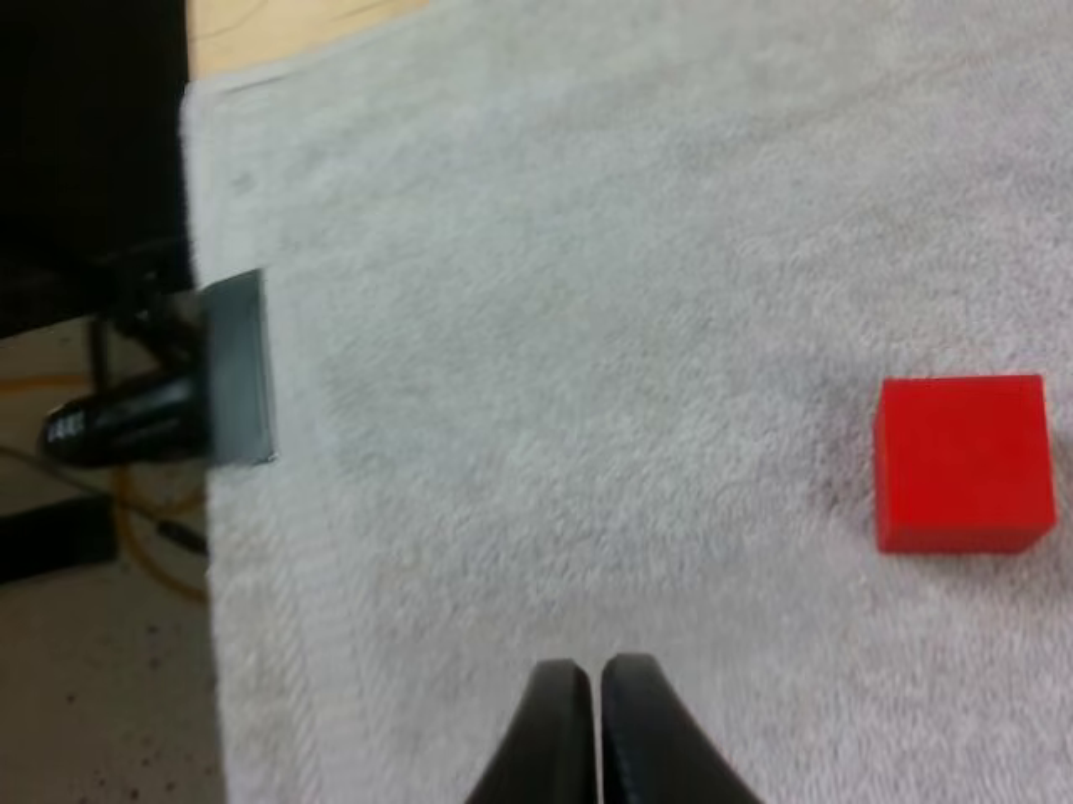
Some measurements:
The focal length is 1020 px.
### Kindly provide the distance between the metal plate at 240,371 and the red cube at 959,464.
about 22.6 centimetres

